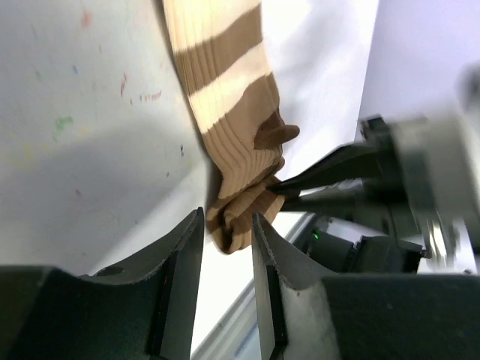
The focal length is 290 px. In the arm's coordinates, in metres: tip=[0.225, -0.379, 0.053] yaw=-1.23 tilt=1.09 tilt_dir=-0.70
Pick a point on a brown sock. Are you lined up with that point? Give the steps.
Brown sock: at (226, 75)
Where the gripper would land if it went straight down: (166, 196)
Gap right in the image: about 0.050 m
Gap up in the image: about 0.063 m
Image right, in the arm's axes = (cos(yaw), sin(yaw)) = (cos(-1.23), sin(-1.23)) = (0.334, -0.942)
Image up, in the arm's axes = (-sin(yaw), cos(yaw)) = (0.942, 0.334)
Move = gap right * image right + gap up * image up = 0.050 * (0.334, -0.942) + 0.063 * (0.942, 0.334) = (0.076, -0.026) m
New position = tip + move = (0.225, -0.379) + (0.076, -0.026) = (0.301, -0.405) m
Length of the move = sqrt(0.076^2 + (-0.026)^2) = 0.080 m
Lined up (within 0.02 m)? 0.080 >= 0.02, so no
